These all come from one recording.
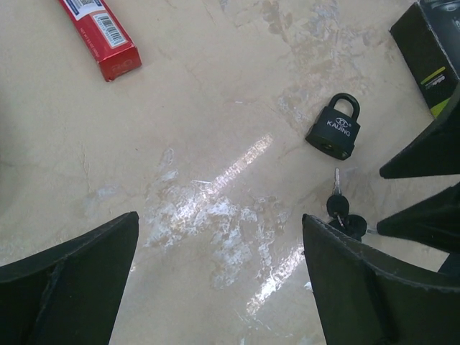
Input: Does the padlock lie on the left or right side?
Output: right
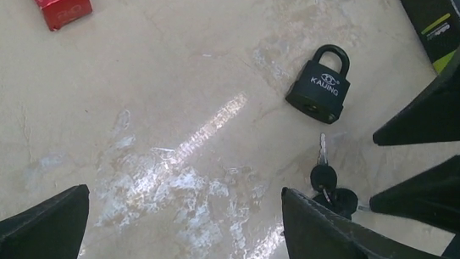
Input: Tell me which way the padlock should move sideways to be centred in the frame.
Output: left
